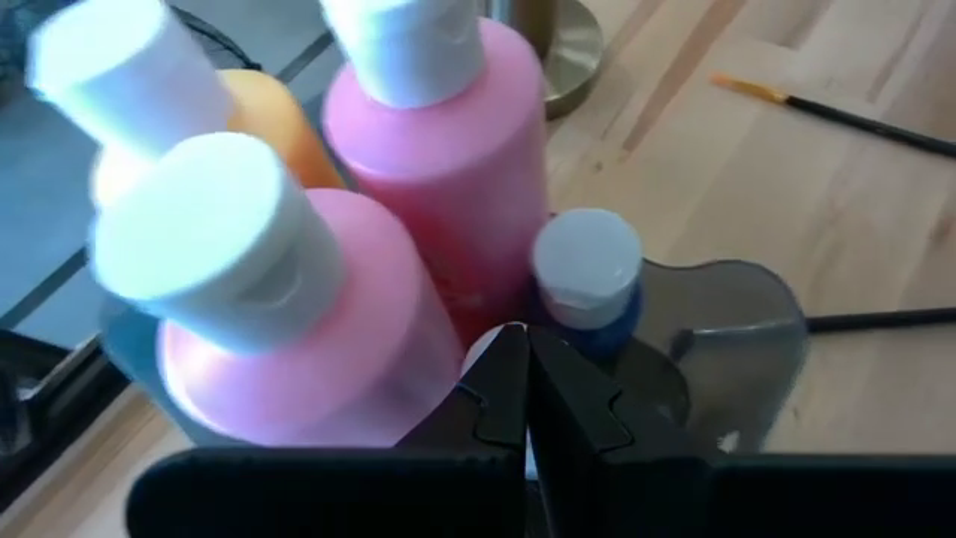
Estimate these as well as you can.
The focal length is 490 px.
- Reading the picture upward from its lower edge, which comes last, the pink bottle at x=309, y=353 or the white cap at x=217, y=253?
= the white cap
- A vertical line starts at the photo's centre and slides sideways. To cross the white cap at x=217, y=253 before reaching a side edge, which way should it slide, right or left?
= left
